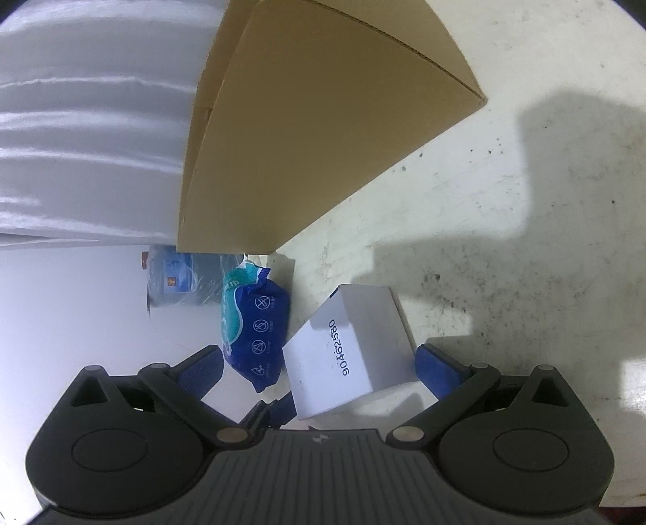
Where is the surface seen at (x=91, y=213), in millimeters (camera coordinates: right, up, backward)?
(-626, 166, -658)

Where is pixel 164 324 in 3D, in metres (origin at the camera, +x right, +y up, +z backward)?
(-0.593, -0.198, -1.058)

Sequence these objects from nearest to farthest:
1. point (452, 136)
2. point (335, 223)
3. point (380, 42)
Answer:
point (380, 42)
point (452, 136)
point (335, 223)

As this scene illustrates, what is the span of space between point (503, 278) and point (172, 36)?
47.4 cm

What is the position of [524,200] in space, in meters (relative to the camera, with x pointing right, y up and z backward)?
(0.082, 0.029, -0.097)

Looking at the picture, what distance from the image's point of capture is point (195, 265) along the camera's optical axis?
3.419 feet

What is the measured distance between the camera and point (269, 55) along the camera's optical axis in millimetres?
83

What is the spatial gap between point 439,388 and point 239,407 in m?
1.237

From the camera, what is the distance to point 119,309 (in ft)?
3.157

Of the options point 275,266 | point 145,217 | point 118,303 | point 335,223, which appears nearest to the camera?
point 335,223

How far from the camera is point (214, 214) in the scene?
0.721 ft

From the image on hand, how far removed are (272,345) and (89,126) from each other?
1.776 feet

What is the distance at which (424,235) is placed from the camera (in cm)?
14.9

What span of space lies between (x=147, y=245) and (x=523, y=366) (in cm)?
119.5

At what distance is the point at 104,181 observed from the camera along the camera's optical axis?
54.3 cm

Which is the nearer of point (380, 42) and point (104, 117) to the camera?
point (380, 42)

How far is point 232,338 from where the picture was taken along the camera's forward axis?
289mm

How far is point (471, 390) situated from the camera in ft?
0.233

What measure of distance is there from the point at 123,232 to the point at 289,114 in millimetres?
926

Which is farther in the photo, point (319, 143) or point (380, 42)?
point (319, 143)

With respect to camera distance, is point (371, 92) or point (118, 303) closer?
point (371, 92)

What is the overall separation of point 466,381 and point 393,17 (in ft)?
0.441

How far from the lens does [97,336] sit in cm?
90.0
